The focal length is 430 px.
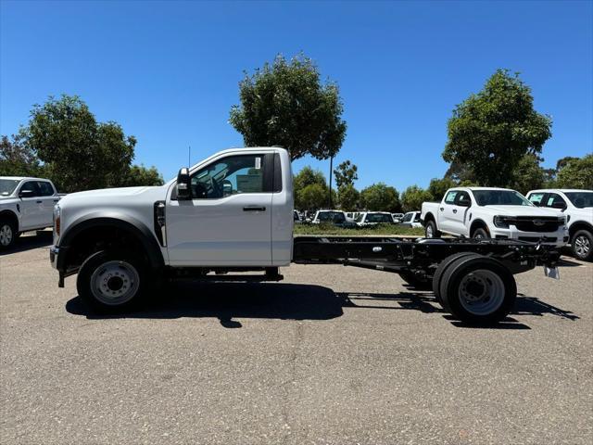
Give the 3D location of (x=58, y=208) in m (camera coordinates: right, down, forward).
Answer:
(-3.17, -0.19, 5.75)

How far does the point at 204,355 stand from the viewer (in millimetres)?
4312

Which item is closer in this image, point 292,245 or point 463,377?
point 463,377

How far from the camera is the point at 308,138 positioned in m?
17.5

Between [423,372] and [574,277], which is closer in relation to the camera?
[423,372]

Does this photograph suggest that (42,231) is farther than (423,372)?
Yes

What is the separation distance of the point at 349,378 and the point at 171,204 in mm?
3220

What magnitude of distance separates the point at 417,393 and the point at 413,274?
9.76ft

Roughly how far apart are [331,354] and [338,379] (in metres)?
0.56

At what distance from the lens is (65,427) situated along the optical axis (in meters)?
3.00

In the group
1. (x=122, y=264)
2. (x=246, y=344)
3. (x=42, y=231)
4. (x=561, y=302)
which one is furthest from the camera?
(x=42, y=231)

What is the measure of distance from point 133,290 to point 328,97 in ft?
43.8

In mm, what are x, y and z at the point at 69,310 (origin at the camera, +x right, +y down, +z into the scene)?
(-3123, 1207, 5938)

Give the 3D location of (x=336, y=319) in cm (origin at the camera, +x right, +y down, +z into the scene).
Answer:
(52, 125, 556)

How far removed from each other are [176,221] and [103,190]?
128 centimetres

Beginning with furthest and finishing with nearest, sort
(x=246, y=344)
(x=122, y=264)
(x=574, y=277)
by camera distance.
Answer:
(x=574, y=277)
(x=122, y=264)
(x=246, y=344)

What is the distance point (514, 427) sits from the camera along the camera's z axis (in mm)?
3055

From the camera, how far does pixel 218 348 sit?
4516mm

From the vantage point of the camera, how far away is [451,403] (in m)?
3.38

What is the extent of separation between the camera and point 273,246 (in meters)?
5.70

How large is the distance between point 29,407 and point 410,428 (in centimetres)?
284

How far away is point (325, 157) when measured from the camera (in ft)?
62.3

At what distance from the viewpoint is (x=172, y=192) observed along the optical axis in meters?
5.70
